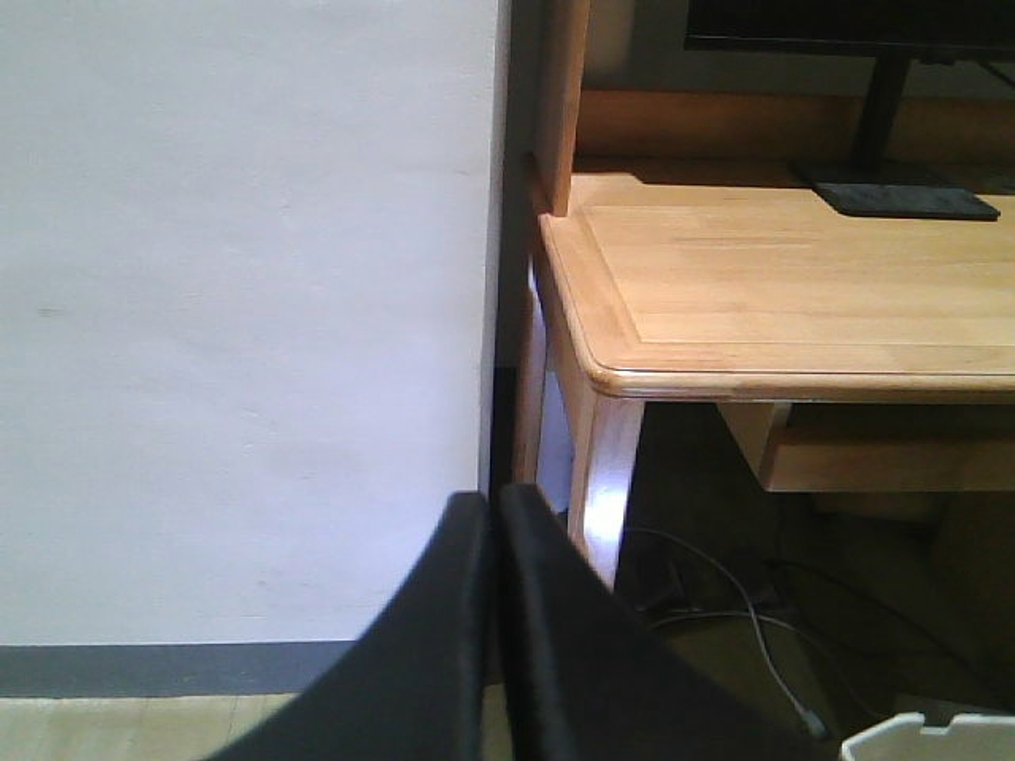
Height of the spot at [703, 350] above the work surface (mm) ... 0
